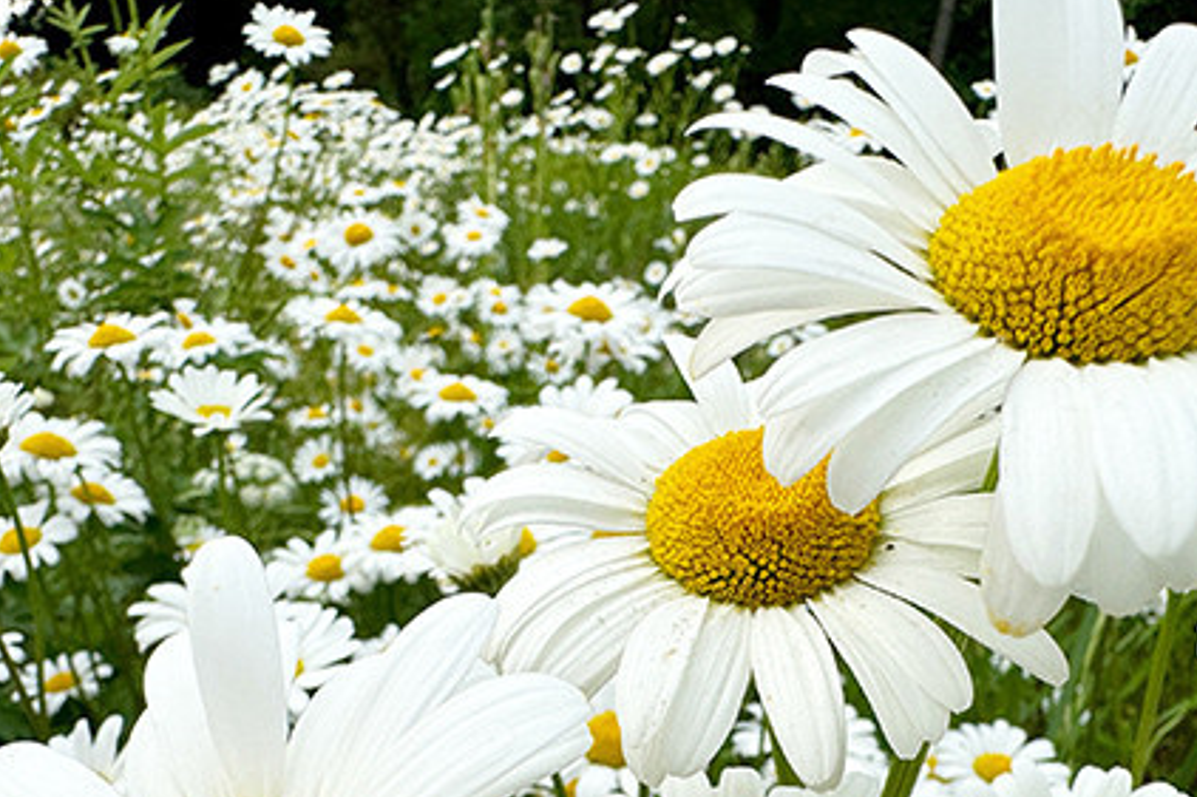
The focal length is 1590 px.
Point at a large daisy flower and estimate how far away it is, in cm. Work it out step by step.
Pixel: (744, 582)
Endpoints: (489, 520), (1056, 645)
Span in pixels = √((1056 - 489)² + (645 - 520)²) = 581 px
Actual span ≈ 6.5 cm
Distance from the camera = focal length · actual span / span in pixels = 1590 · 6.5 / 581 = 17.8 cm
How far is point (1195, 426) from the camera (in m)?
0.15
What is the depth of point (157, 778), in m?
0.17
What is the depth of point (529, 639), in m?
0.18
